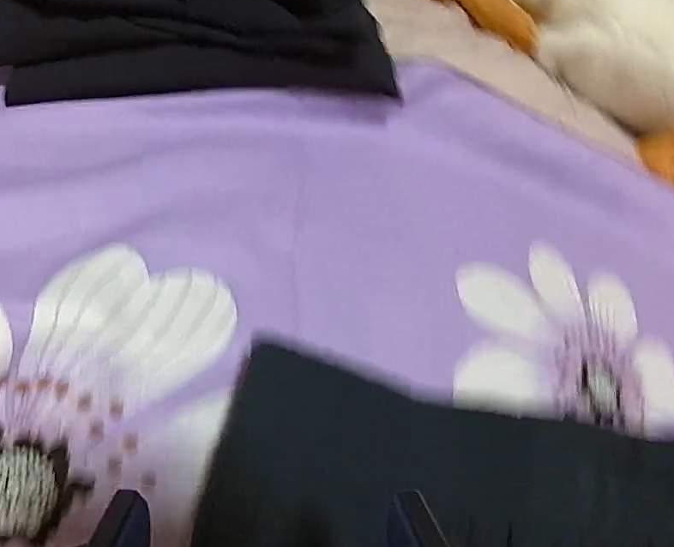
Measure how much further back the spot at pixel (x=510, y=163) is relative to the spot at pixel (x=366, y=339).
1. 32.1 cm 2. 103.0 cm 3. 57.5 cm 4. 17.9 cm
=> 4
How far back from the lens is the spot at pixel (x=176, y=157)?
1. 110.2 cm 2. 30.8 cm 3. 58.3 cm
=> 2
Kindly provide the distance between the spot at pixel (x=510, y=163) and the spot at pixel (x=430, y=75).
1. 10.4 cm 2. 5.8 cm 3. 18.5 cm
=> 1
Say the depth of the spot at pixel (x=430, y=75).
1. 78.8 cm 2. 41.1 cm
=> 2
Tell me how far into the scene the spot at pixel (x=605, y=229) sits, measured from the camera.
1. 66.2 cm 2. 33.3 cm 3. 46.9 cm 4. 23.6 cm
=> 3
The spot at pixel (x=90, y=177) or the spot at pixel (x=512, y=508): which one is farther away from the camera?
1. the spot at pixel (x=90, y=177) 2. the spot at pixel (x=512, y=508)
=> 1
